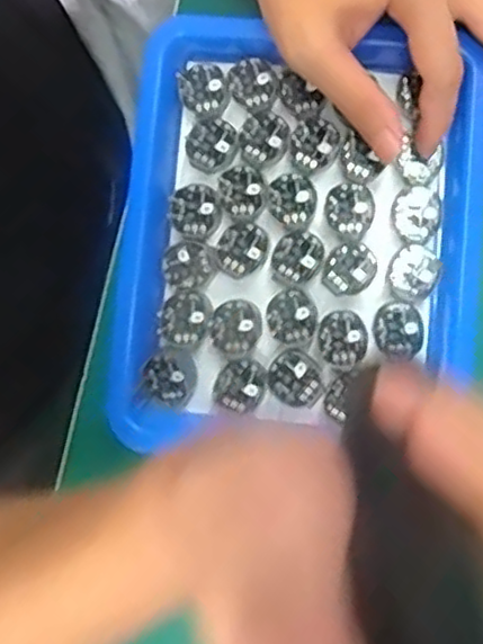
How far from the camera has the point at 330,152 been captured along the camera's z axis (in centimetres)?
36.2

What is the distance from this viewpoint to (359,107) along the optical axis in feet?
1.039

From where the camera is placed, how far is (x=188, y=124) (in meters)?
0.373

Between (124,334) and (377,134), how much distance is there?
0.163 m

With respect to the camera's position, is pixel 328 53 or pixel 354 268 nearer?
pixel 328 53

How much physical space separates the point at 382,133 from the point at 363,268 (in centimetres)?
7.5

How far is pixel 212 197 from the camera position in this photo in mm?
376

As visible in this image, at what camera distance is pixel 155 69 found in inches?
14.22

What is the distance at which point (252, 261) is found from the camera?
376 millimetres

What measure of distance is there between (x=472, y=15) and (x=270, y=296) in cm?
17.0

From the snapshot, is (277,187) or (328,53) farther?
(277,187)

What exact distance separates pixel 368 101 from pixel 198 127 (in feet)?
0.323

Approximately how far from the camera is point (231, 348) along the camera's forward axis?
0.383 meters

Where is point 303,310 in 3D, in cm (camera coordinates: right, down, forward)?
(3.2, -0.9, 37.5)

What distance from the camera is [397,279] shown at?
365 millimetres

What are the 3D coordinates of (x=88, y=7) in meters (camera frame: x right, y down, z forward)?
(-0.104, -0.214, 0.475)

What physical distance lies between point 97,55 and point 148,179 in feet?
0.488

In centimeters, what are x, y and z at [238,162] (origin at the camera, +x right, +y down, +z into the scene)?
(-0.1, -8.4, 37.2)

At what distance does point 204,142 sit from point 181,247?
5.5 cm

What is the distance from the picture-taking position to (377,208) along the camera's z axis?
36.2 centimetres
